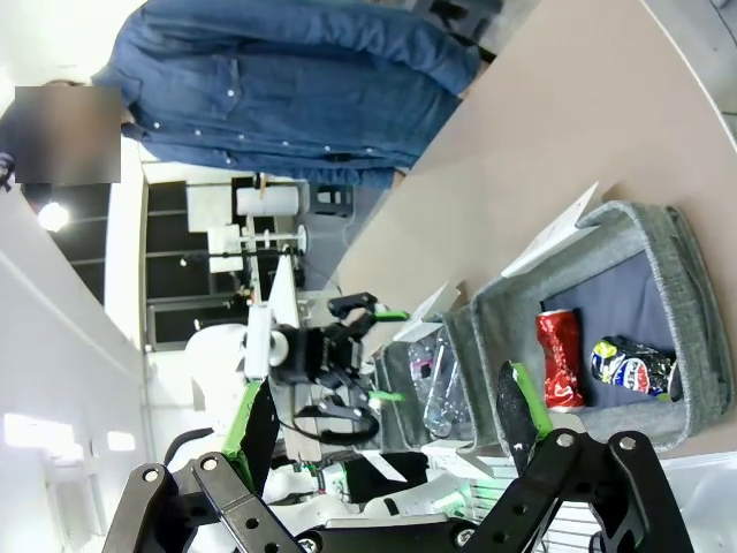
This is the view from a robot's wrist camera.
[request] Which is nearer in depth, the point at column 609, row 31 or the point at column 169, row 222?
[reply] Looks like the point at column 609, row 31.
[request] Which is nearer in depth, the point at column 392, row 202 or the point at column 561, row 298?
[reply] Looks like the point at column 561, row 298.
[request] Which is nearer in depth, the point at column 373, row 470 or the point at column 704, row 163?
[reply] Looks like the point at column 704, row 163.
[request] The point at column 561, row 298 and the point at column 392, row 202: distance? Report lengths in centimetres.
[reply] That's roughly 55 cm.
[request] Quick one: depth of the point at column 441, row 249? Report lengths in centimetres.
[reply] It's roughly 79 cm from the lens.
